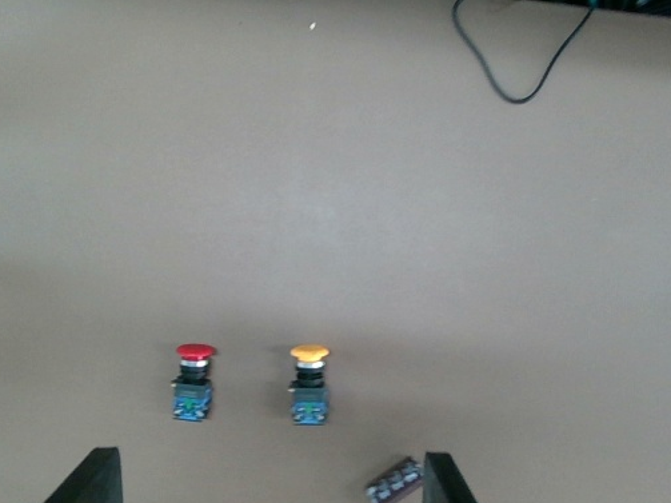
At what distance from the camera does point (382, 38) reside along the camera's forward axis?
0.568 m

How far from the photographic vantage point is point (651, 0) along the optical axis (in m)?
0.564

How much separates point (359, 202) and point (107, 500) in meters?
0.455

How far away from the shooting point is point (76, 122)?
572 millimetres

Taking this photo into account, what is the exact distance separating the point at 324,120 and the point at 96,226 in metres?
0.280

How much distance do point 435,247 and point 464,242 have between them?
3.2cm

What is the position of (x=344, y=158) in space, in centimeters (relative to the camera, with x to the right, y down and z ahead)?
(0.9, -10.0, 56.6)

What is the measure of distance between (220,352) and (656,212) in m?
0.490

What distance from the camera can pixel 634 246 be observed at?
0.557m

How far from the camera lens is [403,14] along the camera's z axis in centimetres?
56.9

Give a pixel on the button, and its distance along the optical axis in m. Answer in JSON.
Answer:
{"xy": [192, 382], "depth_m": 0.541}

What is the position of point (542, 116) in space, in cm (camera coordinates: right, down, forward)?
(21.8, -14.2, 56.3)

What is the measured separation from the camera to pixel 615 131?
561mm

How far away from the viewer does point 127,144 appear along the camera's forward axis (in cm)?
57.1

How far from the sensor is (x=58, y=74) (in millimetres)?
574
